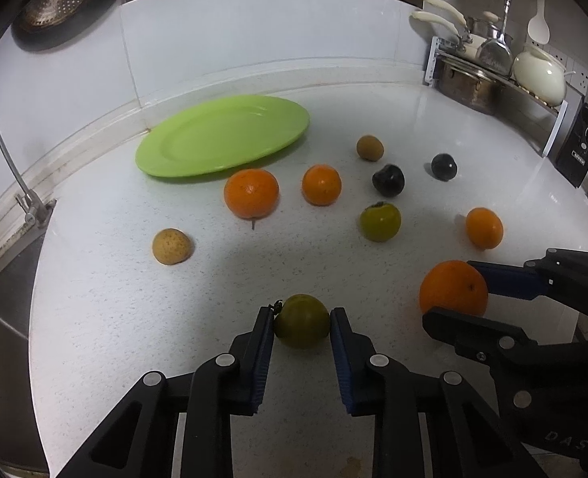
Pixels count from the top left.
<question>Please report the distance between the lens and the point at [272, 273]. Give it in inches.</question>
<answer>6.1</answer>
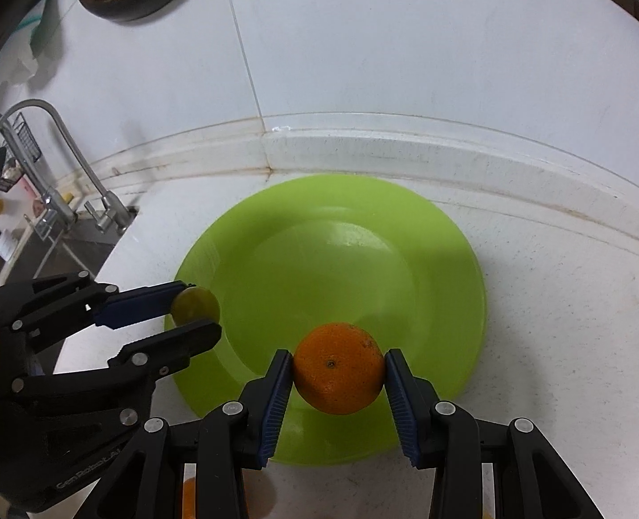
<question>Please report the distance between the lens and the point at [420, 509]. Give it in inches.</question>
<answer>3.7</answer>
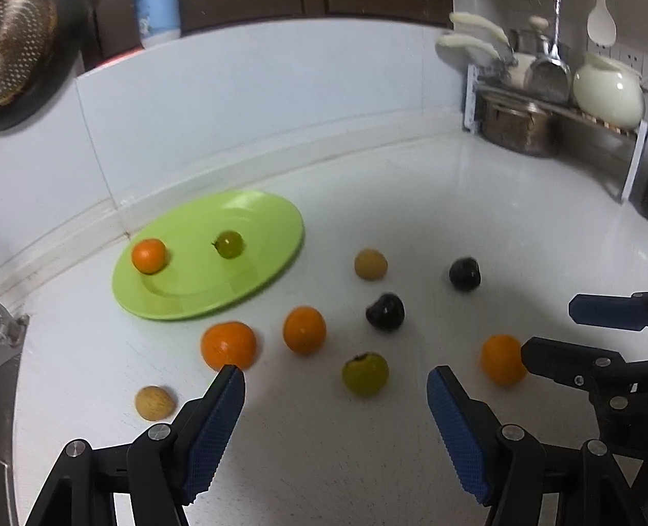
<question>Please report the distance between the lens and the point at [136, 142]. Give it in inches.</question>
<answer>13.8</answer>
